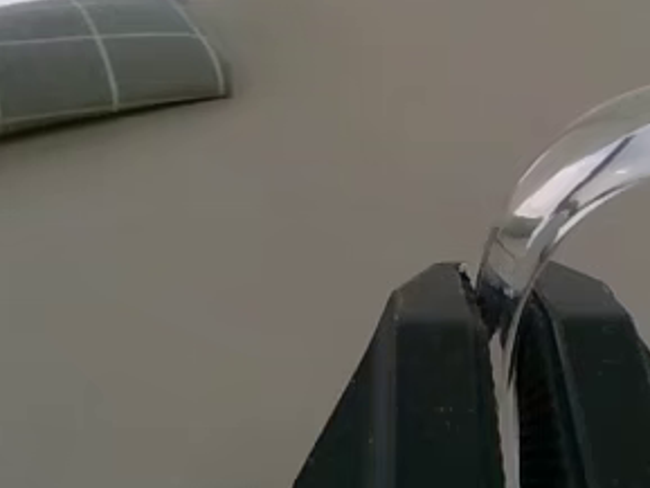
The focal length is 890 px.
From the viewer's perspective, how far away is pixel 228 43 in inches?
15.48

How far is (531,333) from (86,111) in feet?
0.87

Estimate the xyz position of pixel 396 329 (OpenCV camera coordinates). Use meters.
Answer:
(0.006, 0.007, 0.076)

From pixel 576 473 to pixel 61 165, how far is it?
265 mm

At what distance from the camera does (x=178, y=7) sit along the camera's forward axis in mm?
368

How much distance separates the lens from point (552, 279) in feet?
0.28

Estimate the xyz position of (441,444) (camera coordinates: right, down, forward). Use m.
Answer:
(0.009, 0.015, 0.065)

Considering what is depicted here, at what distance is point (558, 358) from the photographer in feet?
0.24

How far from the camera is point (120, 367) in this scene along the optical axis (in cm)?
20.5

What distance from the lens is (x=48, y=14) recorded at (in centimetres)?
34.1

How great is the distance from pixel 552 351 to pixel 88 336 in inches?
6.40

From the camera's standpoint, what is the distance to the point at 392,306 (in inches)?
3.19

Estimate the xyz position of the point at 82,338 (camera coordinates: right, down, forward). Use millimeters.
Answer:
(-57, 23, 217)

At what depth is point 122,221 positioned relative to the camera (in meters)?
0.27

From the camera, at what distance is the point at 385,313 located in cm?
8.1
